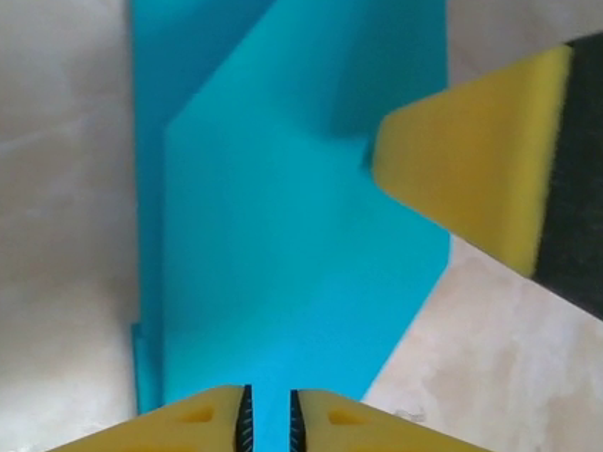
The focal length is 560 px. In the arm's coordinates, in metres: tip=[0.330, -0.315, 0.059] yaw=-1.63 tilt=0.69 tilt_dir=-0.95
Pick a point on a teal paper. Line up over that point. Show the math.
Teal paper: pixel (300, 273)
Where the gripper would land: (174, 351)
Error right in the image ~ 0.035 m
Error up in the image ~ 0.016 m
Image right, in the arm's axes = (cos(yaw), sin(yaw)) = (cos(-1.63), sin(-1.63)) = (-0.059, -0.998)
Image up, in the arm's axes = (-sin(yaw), cos(yaw)) = (0.998, -0.059)
Move = error right * image right + error up * image up = 0.035 * (-0.059, -0.998) + 0.016 * (0.998, -0.059) = (0.014, -0.036) m
Goal = tip + move = (0.330, -0.315) + (0.014, -0.036) = (0.344, -0.351) m
Length of the move = sqrt(0.014**2 + (-0.036)**2) = 0.039 m
Lined up before moving (within 0.02 m)? 0.039 >= 0.02, so no
